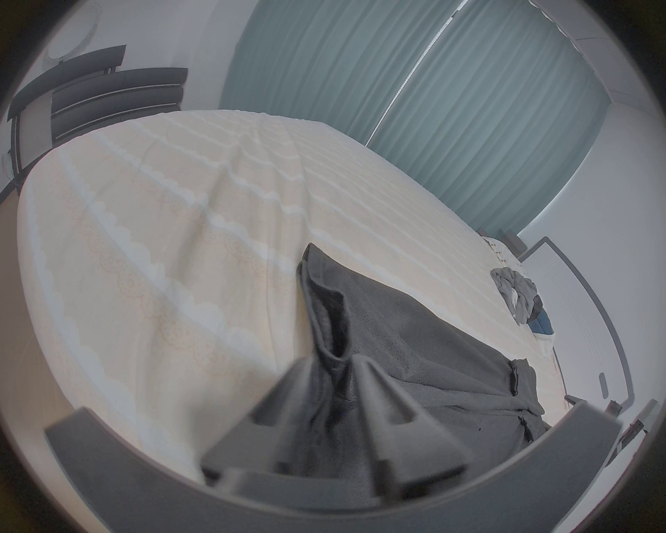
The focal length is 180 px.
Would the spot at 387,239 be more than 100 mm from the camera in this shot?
yes
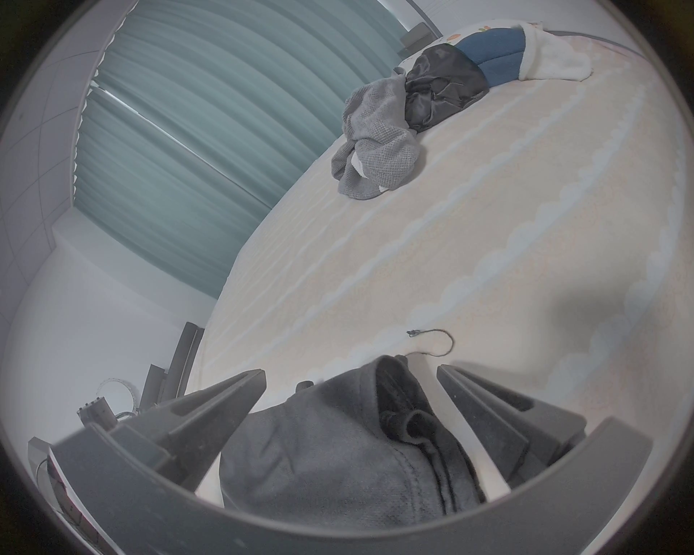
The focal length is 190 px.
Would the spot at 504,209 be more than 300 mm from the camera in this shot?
no
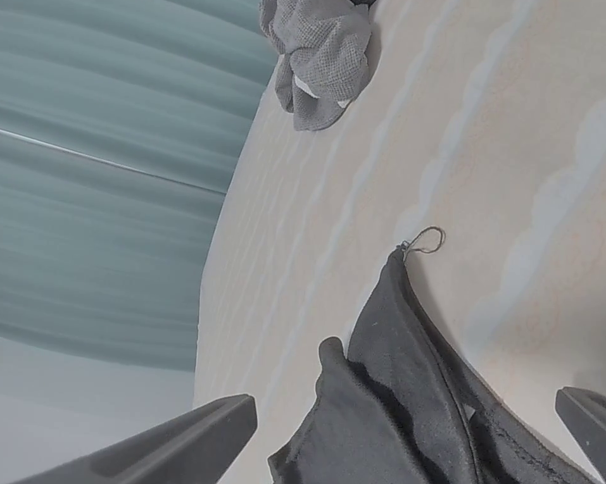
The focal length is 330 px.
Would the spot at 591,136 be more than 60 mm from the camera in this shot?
yes
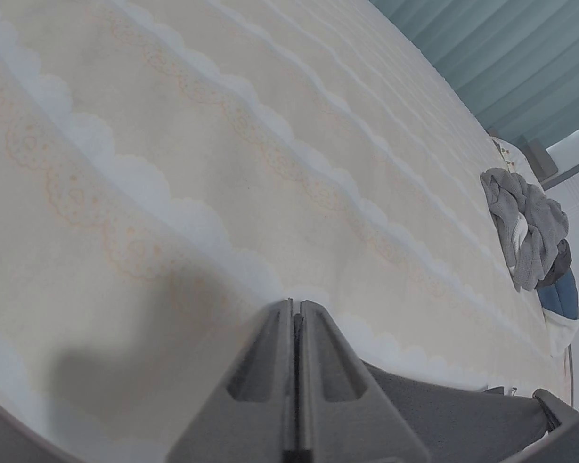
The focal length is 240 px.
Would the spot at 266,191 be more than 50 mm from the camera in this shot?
yes
